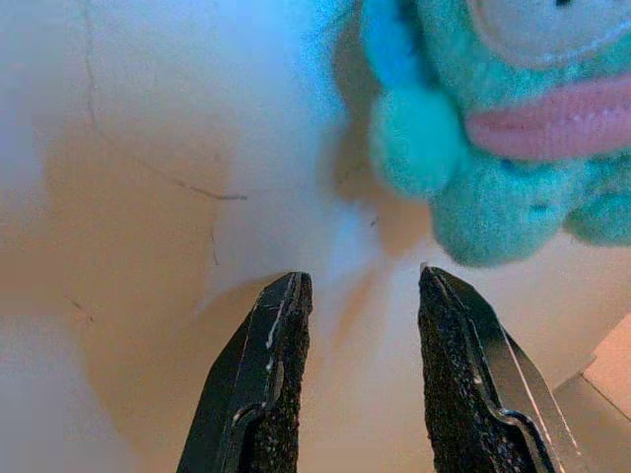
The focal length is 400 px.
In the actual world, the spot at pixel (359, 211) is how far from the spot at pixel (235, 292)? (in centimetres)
4

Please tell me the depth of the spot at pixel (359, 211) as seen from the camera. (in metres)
0.12

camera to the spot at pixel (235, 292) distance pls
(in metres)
0.11

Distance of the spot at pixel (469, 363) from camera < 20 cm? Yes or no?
yes

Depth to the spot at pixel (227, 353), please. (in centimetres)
8

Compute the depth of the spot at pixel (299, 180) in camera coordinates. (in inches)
4

